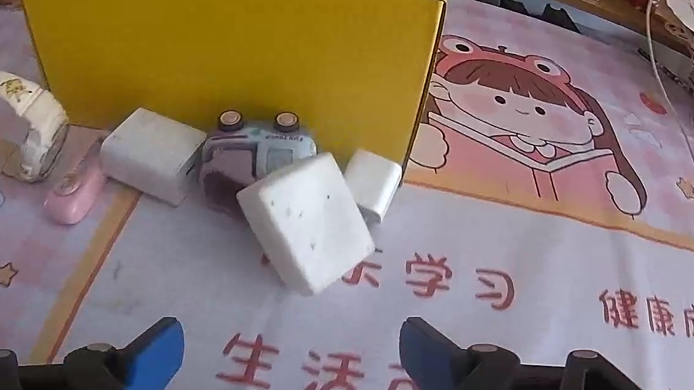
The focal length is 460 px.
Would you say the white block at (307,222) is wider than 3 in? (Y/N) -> N.
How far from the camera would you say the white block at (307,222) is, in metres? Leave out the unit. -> 0.19
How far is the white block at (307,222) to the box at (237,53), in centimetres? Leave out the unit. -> 9
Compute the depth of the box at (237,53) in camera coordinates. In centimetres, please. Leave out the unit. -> 22
